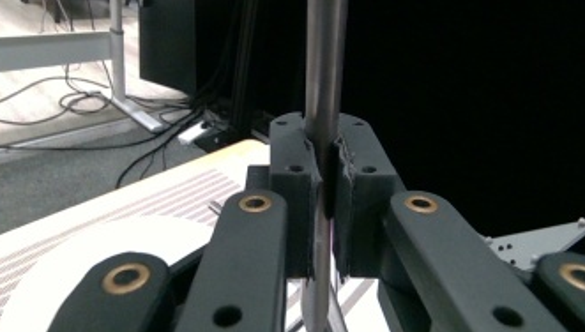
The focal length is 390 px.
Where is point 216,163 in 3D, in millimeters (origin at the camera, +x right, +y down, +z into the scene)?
(-120, -5, 607)

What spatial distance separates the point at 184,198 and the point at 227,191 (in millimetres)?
59

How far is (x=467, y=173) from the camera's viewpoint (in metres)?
1.22

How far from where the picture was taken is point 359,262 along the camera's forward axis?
8.9cm

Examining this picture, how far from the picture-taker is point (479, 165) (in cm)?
118.9

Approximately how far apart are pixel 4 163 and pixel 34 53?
0.50 m

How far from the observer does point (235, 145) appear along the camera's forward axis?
678 mm

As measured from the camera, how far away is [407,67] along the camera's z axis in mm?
1279

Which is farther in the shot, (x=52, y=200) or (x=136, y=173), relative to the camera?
(x=136, y=173)

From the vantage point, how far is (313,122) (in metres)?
0.10

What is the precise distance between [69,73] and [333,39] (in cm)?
258.5

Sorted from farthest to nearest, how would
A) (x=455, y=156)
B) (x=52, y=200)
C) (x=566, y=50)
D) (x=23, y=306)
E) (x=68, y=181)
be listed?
(x=68, y=181) > (x=52, y=200) > (x=455, y=156) > (x=566, y=50) > (x=23, y=306)

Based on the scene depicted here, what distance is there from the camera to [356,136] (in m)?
0.10

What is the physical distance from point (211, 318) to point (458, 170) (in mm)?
1309

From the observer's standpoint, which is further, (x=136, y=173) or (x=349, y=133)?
(x=136, y=173)

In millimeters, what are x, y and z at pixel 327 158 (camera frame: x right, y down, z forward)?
(9, -2, 100)

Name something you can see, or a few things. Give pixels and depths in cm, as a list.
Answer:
- thin metal rod (326, 37): 8.7 cm

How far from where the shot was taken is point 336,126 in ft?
0.33
